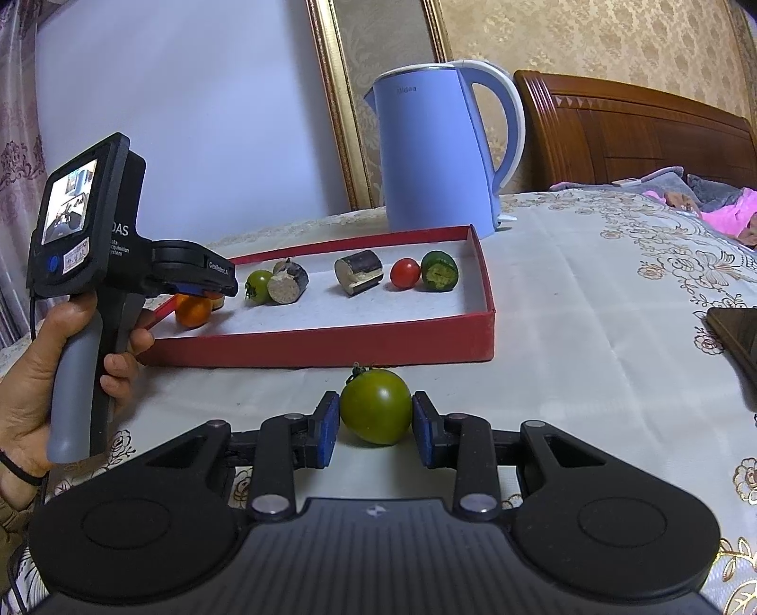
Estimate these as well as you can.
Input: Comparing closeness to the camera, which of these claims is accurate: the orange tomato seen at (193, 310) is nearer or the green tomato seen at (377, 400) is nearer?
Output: the green tomato is nearer
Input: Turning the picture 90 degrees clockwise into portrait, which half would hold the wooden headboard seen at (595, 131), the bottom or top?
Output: bottom
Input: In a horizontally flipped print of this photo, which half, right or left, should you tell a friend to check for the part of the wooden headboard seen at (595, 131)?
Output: left
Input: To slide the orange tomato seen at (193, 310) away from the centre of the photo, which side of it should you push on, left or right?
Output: right
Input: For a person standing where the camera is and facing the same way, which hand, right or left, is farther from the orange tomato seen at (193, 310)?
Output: right
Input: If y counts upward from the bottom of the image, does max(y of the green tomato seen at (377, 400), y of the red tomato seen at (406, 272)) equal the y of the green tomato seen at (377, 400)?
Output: no
